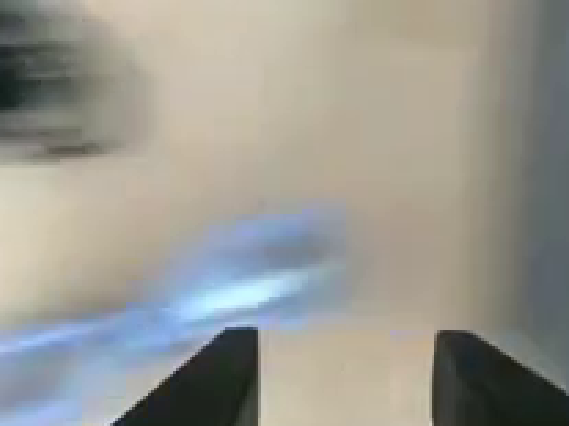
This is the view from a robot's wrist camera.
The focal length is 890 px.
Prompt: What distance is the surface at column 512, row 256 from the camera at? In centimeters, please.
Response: 26.6 centimetres

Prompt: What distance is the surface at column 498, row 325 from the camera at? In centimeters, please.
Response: 26.7 centimetres

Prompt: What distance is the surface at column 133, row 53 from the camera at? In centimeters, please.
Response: 24.8 centimetres

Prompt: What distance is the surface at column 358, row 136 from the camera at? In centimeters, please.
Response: 25.9 centimetres

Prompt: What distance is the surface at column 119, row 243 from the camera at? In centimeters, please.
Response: 25.1 centimetres

